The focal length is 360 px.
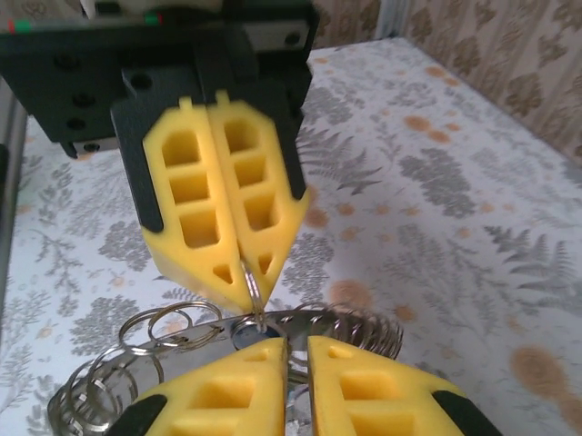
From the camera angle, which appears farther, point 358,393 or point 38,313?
point 38,313

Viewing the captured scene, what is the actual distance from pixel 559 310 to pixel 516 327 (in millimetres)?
54

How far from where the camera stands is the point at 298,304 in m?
0.342

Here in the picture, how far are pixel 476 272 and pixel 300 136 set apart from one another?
29.0 centimetres

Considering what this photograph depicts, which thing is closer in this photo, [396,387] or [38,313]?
[396,387]

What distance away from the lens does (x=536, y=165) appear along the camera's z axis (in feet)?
1.609

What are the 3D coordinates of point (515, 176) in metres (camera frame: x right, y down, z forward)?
(0.299, -0.055, 0.475)

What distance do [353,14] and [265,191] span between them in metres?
0.801

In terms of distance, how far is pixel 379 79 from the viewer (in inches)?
24.86

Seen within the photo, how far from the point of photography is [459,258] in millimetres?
384

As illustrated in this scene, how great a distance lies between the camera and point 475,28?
623 millimetres

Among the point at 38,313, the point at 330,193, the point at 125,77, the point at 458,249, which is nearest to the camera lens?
the point at 125,77

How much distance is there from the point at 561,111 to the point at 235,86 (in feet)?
1.978

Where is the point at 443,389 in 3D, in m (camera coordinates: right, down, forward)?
(0.027, 0.031, 0.063)

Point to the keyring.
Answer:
(355, 330)

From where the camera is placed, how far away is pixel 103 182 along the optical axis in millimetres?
440

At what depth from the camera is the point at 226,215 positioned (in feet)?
0.341

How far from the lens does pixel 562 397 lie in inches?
11.62
